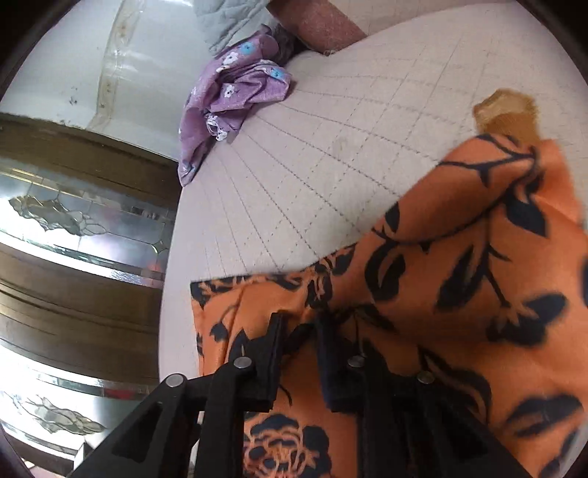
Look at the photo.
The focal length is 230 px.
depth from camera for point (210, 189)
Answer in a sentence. Point (210, 189) sits about 0.381 metres away.
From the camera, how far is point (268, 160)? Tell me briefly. 0.251 metres from the camera.
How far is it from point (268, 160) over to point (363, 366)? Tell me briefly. Best guess: 0.245 metres.
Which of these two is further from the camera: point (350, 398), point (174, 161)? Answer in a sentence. Point (174, 161) is more distant.
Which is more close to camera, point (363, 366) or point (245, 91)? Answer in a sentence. It's point (363, 366).
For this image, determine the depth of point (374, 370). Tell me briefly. 0.068 metres or so.
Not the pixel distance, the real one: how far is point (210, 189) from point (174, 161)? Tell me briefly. Around 0.756 metres.
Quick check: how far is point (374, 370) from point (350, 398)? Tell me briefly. Approximately 0.013 metres.
